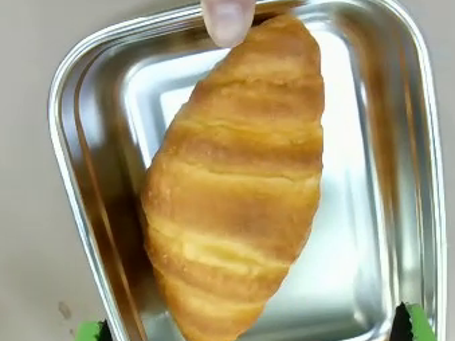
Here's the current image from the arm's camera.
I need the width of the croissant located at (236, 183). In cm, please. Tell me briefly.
About 6.4 centimetres.
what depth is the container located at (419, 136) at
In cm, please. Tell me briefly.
Roughly 16.2 centimetres from the viewpoint.
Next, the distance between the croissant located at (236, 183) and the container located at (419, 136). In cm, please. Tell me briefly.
~6.8 centimetres
